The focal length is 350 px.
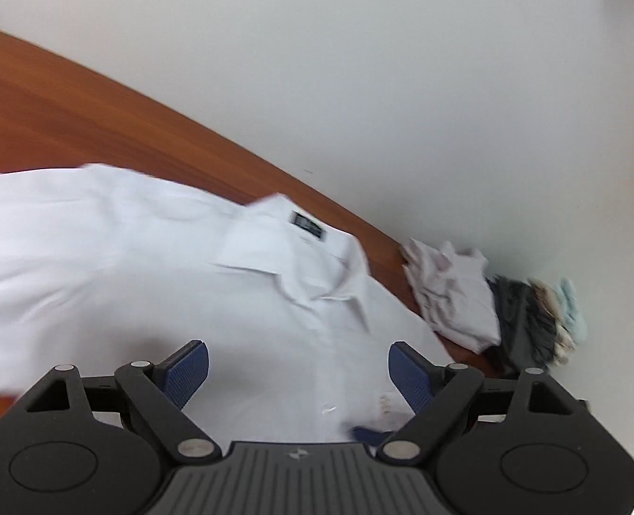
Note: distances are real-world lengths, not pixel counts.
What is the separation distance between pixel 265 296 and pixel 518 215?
2.184 feet

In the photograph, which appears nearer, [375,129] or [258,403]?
[258,403]

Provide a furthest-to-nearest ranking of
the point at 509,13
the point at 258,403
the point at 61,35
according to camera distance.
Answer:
the point at 509,13
the point at 61,35
the point at 258,403

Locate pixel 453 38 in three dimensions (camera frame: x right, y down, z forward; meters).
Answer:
(0.199, -0.313, 0.402)

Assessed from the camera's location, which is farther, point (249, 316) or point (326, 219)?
point (326, 219)

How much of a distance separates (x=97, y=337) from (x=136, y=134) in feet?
0.862

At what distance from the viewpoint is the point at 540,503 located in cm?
4.0

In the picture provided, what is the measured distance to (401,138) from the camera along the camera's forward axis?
1.740 ft

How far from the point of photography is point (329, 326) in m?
0.373

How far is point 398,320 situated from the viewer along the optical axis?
48.0 cm

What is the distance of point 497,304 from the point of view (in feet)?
2.490

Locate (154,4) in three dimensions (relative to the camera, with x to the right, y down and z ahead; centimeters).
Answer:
(-19.4, -31.0, 31.0)

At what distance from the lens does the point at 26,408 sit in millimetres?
59

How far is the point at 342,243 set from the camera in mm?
485

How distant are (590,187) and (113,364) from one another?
39.23 inches

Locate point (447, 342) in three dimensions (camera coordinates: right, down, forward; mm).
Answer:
(246, 159, 611)

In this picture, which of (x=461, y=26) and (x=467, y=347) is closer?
(x=461, y=26)

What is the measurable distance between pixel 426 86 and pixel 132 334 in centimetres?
49.2

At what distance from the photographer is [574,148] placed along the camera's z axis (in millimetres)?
580

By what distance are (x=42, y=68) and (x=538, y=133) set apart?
80.5 cm

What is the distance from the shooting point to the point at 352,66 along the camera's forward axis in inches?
16.86

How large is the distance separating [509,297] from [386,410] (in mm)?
560

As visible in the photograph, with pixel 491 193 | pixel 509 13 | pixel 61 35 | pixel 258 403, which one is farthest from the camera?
pixel 491 193
